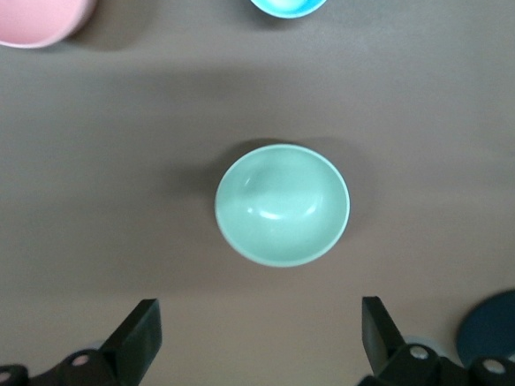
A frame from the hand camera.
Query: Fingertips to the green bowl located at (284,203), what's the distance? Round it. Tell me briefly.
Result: 23 centimeters from the fingertips.
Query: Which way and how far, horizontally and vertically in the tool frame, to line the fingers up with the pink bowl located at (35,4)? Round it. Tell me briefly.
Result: Move 22 centimeters to the left and 20 centimeters up.
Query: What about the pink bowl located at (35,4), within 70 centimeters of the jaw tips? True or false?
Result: true
